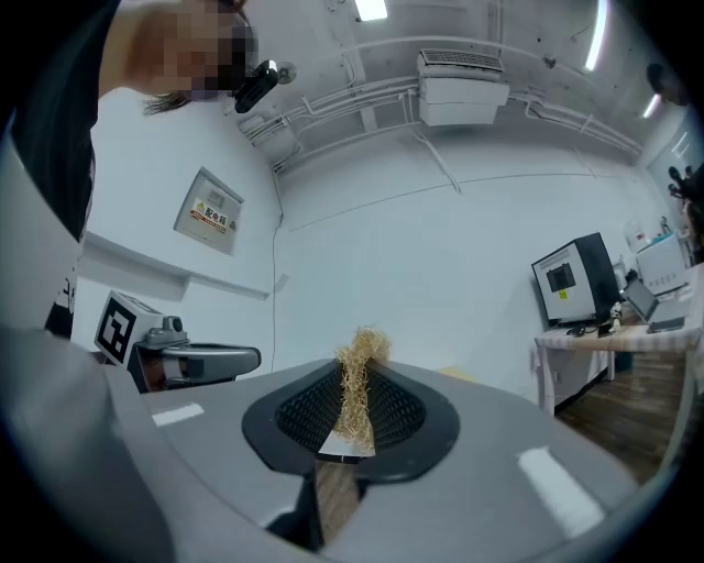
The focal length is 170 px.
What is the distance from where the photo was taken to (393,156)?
162.0 centimetres

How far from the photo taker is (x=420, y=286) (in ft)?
3.900

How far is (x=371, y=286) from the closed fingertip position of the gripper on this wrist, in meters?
1.192

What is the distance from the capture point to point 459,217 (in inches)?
48.92

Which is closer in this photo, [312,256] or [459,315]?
[459,315]

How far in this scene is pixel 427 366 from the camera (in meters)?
1.024

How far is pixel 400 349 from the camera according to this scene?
1107mm

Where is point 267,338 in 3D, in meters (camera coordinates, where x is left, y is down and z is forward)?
(0.715, 0.509, 1.233)

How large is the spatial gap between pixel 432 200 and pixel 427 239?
1.335 feet

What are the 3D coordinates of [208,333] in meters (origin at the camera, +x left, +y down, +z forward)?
(0.893, 0.351, 0.793)

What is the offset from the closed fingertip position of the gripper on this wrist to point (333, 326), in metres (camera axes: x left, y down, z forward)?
(0.158, 0.341, 1.175)

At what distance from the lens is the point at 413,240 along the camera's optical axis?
1301 mm

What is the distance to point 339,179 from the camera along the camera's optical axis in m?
1.715

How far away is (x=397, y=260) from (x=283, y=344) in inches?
48.06

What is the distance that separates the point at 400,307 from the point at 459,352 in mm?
529

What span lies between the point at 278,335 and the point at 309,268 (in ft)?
2.216

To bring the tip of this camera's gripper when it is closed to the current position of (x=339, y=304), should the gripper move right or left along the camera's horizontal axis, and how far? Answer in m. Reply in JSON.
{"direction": "left", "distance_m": 0.116}

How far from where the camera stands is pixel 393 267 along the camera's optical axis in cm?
128.5

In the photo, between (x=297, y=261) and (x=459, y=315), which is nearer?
(x=459, y=315)

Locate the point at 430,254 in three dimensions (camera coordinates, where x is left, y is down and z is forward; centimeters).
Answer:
(-59.5, -17.2, 123.1)

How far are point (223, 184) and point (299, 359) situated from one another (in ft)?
5.227

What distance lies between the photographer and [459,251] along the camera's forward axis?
46.15 inches

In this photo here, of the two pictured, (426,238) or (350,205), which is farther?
(350,205)

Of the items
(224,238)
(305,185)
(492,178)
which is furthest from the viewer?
(305,185)

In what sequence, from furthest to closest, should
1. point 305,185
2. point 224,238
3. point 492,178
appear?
point 305,185
point 492,178
point 224,238

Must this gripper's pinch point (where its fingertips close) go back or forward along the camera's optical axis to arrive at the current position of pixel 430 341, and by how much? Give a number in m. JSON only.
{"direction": "forward", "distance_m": 0.960}

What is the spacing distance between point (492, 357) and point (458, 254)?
2.648 feet
